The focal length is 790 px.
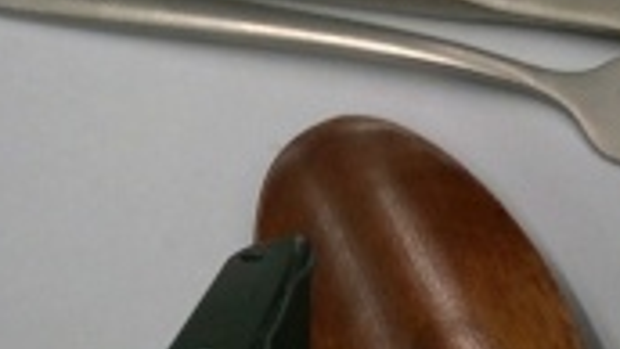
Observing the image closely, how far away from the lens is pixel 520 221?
125mm

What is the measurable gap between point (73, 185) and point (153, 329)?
3.4cm

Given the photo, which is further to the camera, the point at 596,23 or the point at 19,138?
the point at 19,138

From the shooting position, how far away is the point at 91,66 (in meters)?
0.163

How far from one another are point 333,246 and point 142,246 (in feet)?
0.164

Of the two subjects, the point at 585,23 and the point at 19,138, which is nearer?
the point at 585,23

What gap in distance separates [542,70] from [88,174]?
84 millimetres

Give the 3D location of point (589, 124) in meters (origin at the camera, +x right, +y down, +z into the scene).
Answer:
(0.047, -0.009, 0.129)

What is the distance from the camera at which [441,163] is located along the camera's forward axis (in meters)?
0.109

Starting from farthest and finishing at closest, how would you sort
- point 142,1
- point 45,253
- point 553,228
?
point 142,1 → point 45,253 → point 553,228

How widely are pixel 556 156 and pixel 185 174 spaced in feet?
0.215

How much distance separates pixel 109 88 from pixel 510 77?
0.077 metres

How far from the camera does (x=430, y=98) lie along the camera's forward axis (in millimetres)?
141

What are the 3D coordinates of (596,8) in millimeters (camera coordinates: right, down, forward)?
(51, -29, 137)

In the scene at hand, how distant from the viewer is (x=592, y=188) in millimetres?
125

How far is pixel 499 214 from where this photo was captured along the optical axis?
0.339 feet

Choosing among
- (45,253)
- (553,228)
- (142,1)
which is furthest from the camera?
(142,1)

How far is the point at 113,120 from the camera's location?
0.509 feet

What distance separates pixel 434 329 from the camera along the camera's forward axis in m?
0.104

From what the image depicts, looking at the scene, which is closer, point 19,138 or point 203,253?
point 203,253

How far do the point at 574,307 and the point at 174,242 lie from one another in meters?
0.068

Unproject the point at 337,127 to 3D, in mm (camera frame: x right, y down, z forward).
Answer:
(4, -7, 119)

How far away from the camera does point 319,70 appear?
15.0 centimetres
